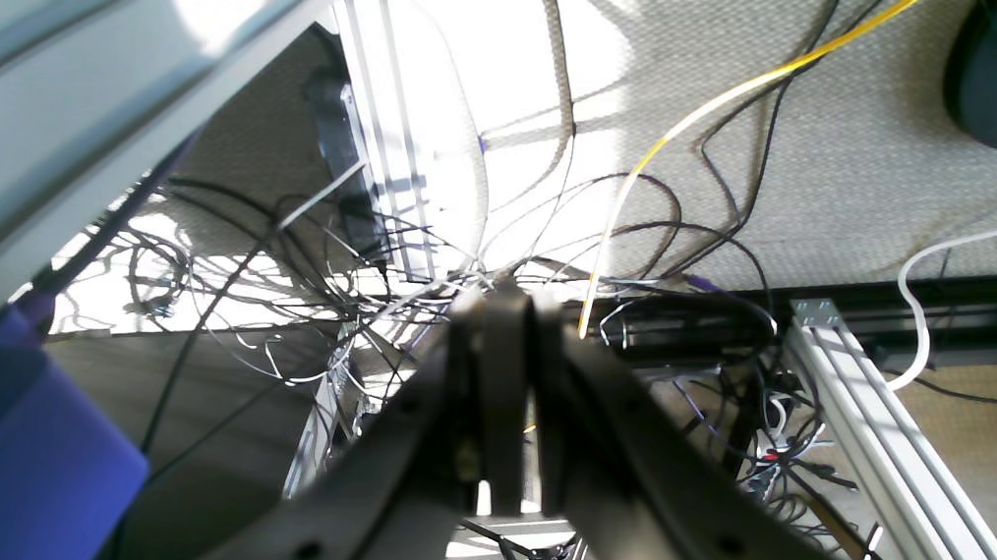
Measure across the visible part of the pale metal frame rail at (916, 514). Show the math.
Real size ≈ 8.3 cm
Edge pixels: (887, 535), (960, 486)
Apparent size = √((960 − 887)² + (535 − 486)²) = 88 px
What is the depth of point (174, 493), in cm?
64.9
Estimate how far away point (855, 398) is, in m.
0.63
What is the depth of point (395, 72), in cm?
54.1
